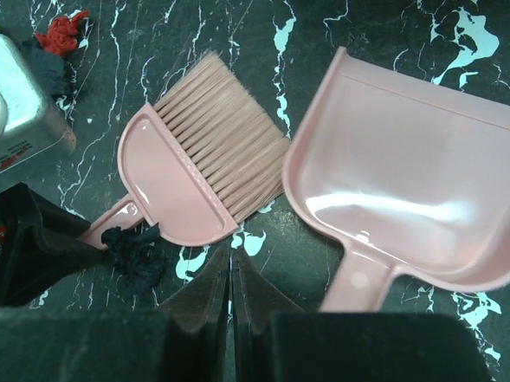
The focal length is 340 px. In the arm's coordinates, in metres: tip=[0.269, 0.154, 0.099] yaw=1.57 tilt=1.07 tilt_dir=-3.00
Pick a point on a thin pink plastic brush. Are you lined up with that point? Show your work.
Thin pink plastic brush: pixel (201, 155)
Where the gripper would land if lowered straight down: (262, 263)
Offset right in the image: about -0.042 m
Offset up in the image: about 0.078 m
Image right, in the arm's axes = (cos(yaw), sin(yaw)) = (cos(1.57), sin(1.57)) = (0.001, 1.000)
Image up, in the arm's axes = (-sin(yaw), cos(yaw)) = (-1.000, 0.001)
Move = offset right * image right + offset up * image up = -0.042 * (0.001, 1.000) + 0.078 * (-1.000, 0.001) = (-0.078, -0.042) m
Goal = tip + move = (0.269, 0.154) + (-0.078, -0.042) = (0.191, 0.112) m
Distance to move = sqrt((-0.078)^2 + (-0.042)^2) = 0.089 m
Lined up (within 0.02 m)? 0.089 >= 0.02, so no
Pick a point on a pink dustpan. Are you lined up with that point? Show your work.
Pink dustpan: pixel (397, 166)
Where the gripper would land if lowered straight down: (262, 263)
Offset right in the image: about 0.090 m
Offset up in the image: about 0.061 m
Image right, in the arm's axes = (cos(yaw), sin(yaw)) = (cos(1.57), sin(1.57)) = (0.001, 1.000)
Image up, in the arm's axes = (-sin(yaw), cos(yaw)) = (-1.000, 0.001)
Move = offset right * image right + offset up * image up = 0.090 * (0.001, 1.000) + 0.061 * (-1.000, 0.001) = (-0.061, 0.090) m
Goal = tip + move = (0.269, 0.154) + (-0.061, 0.090) = (0.208, 0.244) m
Distance to move = sqrt((-0.061)^2 + 0.090^2) = 0.109 m
Lined up (within 0.02 m)? 0.109 >= 0.02, so no
